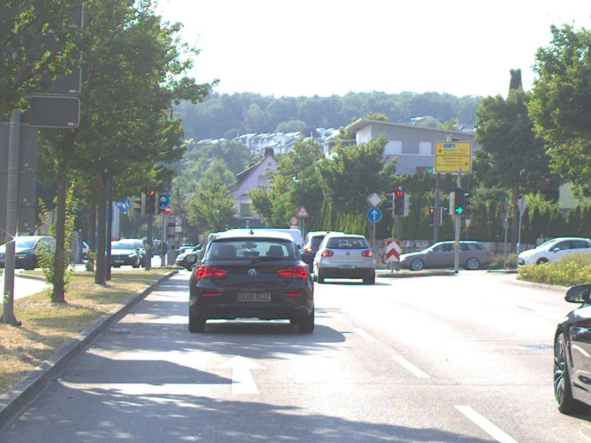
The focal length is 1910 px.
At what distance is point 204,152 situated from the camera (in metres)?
65.6

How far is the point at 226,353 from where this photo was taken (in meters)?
22.5

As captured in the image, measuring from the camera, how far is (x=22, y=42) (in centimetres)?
2087

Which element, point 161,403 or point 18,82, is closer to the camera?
point 161,403

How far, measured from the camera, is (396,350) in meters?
23.5

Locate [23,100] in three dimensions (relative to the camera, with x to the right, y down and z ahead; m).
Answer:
(-3.03, -1.34, 21.37)

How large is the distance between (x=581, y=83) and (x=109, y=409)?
36682mm

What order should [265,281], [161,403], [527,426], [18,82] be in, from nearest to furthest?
[527,426]
[161,403]
[18,82]
[265,281]

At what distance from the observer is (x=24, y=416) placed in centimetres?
1418

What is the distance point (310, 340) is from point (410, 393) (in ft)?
25.6

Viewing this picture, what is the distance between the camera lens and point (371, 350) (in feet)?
76.9

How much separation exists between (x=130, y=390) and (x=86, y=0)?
6.58m

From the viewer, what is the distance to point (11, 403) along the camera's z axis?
1456 centimetres

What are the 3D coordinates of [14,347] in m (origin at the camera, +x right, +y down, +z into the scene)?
(-3.09, 1.38, 21.13)

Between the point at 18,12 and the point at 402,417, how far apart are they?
7868 millimetres

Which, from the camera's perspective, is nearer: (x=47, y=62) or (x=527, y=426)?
(x=527, y=426)

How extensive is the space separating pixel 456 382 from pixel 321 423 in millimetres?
4028

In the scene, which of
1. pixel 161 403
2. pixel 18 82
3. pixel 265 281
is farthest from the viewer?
pixel 265 281

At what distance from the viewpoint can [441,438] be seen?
13.6 m

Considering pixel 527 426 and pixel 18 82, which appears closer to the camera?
pixel 527 426

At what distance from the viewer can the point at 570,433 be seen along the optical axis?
46.2ft

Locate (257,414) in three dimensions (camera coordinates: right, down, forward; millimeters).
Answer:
(-303, 1538, 15334)

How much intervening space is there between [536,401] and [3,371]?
5054 mm
